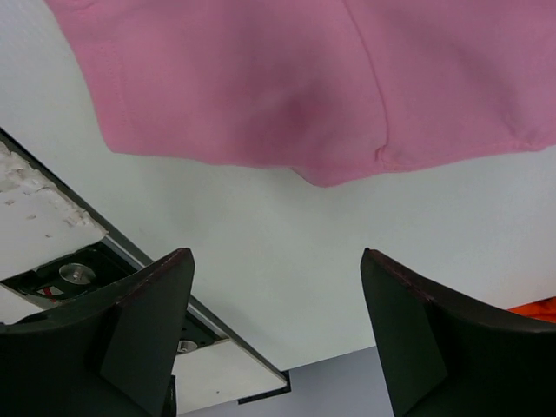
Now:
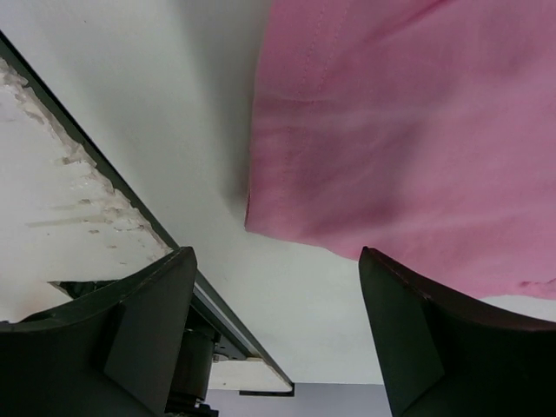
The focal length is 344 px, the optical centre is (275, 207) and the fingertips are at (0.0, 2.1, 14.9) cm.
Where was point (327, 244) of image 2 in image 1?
[186, 152]
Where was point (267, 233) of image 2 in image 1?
[130, 151]
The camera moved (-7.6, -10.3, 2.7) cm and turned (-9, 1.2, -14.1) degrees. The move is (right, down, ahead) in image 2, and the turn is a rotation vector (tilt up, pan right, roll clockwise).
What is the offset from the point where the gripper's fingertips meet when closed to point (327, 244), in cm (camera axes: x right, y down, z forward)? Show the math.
Match in image 1: (186, 152)
Lens distortion: small
Corrected for the turn = (186, 152) rotated by (9, -1.2, 14.1) degrees = (198, 72)
Parallax in y = 72 − 244 = -172 px
Pixels from centre = 72 − 207 = -135 px
Depth = (focal length × move down − pixels from centre × move ahead) / parallax = (344 × (-10.3) − (-135) × 2.7) / (-172) = (-3543.2 − (-364.5)) / (-172) = -3178.7 / (-172) = 18.5 cm
Right of the camera = (x − centre x) × depth / focal length = (327 − 275) × 18.5 / 344 = 2.8 cm
Down from the camera = (y − centre y) × depth / focal length = (244 − 207) × 18.5 / 344 = 2.0 cm
From the fingertips = (right, down, depth) − fingertips = (2.8, 2.0, 18.5) − (0.0, 2.1, 14.9) = (2.8, -0.1, 3.6) cm
Would closing now pinch that exact spot? no
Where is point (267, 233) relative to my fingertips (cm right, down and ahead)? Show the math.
Match in image 1: (130, 151)
Lens distortion: small
Corrected for the turn = (130, 151) rotated by (9, -1.2, 14.1) degrees = (140, 56)
Parallax in y = 56 − 233 = -177 px
Pixels from centre = 56 − 207 = -151 px
Depth = (focal length × move down − pixels from centre × move ahead) / parallax = (344 × (-10.3) − (-151) × 2.7) / (-177) = (-3543.2 − (-407.7)) / (-177) = -3135.5 / (-177) = 17.7 cm
Right of the camera = (x − centre x) × depth / focal length = (267 − 275) × 17.7 / 344 = -0.4 cm
Down from the camera = (y − centre y) × depth / focal length = (233 − 207) × 17.7 / 344 = 1.3 cm
From the fingertips = (right, down, depth) − fingertips = (-0.4, 1.3, 17.7) − (0.0, 2.1, 14.9) = (-0.4, -0.8, 2.8) cm
Would closing now pinch that exact spot? no
